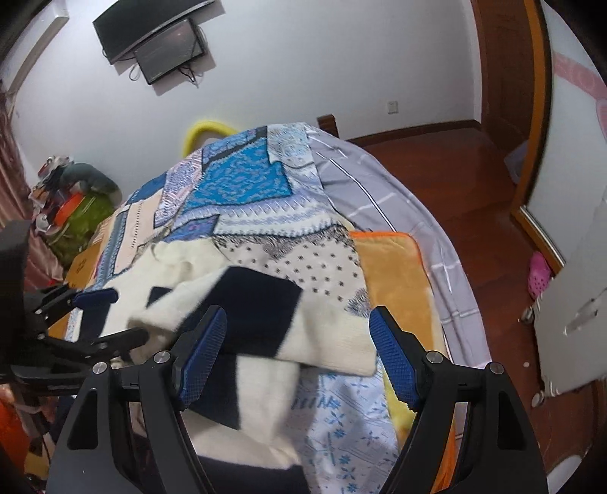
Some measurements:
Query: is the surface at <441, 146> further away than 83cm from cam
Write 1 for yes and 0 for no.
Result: 1
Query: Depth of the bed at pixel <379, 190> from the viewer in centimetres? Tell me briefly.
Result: The z-distance from the camera to the bed at pixel <379, 190> is 41.7cm.
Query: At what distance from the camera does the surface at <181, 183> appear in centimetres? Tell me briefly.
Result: From the lens, the surface at <181, 183> is about 65.2cm away.
